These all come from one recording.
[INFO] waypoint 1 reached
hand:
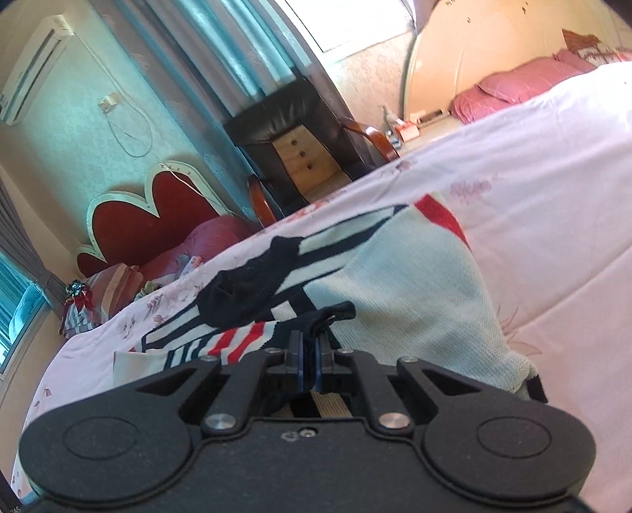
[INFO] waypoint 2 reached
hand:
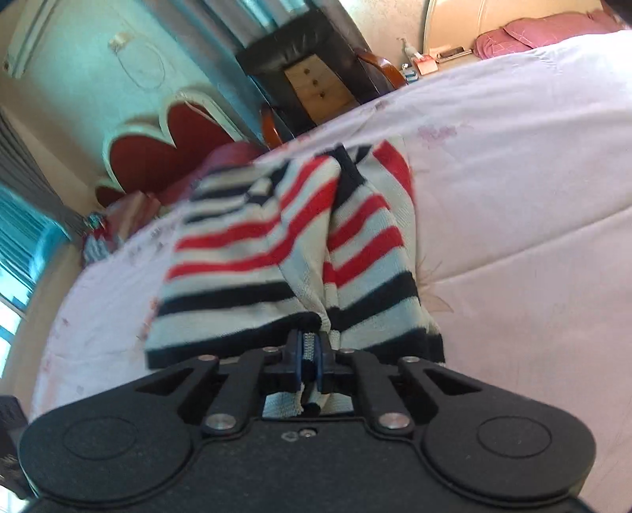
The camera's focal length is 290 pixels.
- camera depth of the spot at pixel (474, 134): 21.6 cm
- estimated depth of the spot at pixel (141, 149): 157.3 cm
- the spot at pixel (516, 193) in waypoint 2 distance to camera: 16.7 cm
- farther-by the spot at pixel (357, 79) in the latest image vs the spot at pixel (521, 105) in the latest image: 87.5 cm
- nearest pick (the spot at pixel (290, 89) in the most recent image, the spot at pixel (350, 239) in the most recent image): the spot at pixel (350, 239) in the most recent image
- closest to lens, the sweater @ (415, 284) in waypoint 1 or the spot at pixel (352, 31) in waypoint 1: the sweater @ (415, 284) in waypoint 1
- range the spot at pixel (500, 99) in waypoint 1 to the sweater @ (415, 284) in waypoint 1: 140.4 cm
